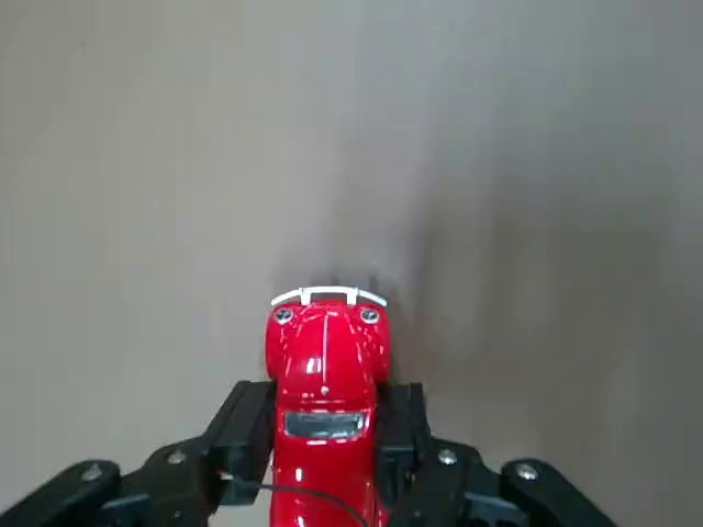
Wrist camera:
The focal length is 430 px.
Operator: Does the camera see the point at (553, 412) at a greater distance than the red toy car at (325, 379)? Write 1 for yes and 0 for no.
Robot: 1
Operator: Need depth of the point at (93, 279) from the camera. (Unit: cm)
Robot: roughly 20.5 cm
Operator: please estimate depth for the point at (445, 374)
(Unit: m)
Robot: roughly 0.173 m
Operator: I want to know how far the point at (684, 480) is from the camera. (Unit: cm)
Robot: roughly 15.7 cm
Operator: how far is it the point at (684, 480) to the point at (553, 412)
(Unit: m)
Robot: roughly 0.051 m
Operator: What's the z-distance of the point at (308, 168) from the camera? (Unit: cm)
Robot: roughly 18.3 cm
